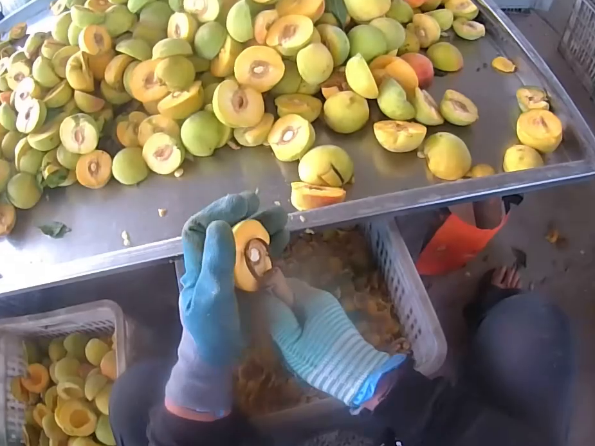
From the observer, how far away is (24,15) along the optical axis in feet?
3.351

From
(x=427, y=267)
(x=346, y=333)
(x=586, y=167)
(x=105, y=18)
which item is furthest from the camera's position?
(x=427, y=267)

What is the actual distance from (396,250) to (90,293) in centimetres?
90.6

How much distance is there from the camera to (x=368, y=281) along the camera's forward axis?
2.382ft

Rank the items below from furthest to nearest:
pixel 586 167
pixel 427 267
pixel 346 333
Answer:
pixel 427 267
pixel 586 167
pixel 346 333

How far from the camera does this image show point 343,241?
83.5cm

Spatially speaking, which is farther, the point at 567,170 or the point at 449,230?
the point at 449,230

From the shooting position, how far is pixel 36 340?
2.213ft

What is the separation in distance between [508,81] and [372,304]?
0.439 meters

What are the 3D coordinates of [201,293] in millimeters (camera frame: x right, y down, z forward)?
(-70, 52, 281)

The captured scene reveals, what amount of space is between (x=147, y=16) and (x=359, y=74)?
0.360m

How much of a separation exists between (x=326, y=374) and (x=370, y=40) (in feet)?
1.389

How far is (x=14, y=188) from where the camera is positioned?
509 mm

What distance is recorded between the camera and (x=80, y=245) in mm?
500

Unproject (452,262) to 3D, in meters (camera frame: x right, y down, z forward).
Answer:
(0.304, 0.074, 0.729)

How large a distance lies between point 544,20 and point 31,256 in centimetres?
169.6

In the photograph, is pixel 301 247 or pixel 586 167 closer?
pixel 586 167

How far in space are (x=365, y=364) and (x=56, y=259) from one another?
0.460 meters

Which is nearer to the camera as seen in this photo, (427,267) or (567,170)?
(567,170)

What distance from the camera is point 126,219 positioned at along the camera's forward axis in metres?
0.498

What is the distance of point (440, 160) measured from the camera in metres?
0.442

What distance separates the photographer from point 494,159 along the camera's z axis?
0.515 m

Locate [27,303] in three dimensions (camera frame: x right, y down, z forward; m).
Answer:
(-0.714, 0.202, 0.851)
